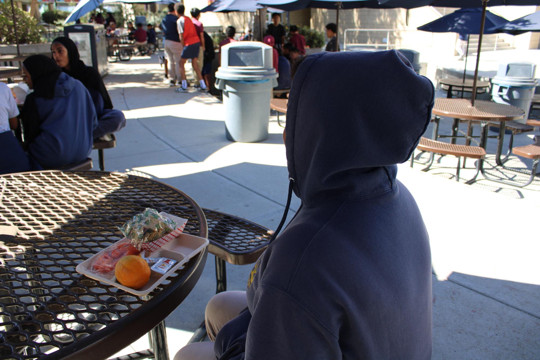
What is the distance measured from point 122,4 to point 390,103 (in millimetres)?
31826

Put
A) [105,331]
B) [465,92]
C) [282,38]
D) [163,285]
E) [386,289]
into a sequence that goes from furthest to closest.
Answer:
[282,38]
[465,92]
[163,285]
[105,331]
[386,289]

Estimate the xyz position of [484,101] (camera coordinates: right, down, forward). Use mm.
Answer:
(3144, -1146, 6117)

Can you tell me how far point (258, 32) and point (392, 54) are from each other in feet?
34.1

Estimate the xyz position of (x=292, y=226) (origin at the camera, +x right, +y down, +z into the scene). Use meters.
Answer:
(0.06, 0.12, 1.07)

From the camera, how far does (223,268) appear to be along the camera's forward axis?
244 cm

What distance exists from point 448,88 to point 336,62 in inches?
335

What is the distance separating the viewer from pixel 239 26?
24359 mm

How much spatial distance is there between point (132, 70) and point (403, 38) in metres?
13.9

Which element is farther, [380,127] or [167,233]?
[167,233]

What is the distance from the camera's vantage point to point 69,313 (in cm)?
134

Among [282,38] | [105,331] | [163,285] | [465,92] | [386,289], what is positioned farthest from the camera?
[282,38]

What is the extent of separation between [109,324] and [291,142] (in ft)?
2.59

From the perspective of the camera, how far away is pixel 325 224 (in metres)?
1.02

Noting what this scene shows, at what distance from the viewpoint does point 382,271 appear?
3.34ft

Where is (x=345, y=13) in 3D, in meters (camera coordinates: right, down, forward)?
(4.07, -9.01, 22.55)

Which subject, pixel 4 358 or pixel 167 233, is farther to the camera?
pixel 167 233

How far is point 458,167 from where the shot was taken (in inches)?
197

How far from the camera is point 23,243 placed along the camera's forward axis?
1719 mm

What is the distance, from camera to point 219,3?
10594 mm

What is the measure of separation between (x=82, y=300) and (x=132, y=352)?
1.08 meters

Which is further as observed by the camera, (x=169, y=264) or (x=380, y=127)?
(x=169, y=264)

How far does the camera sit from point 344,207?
105cm
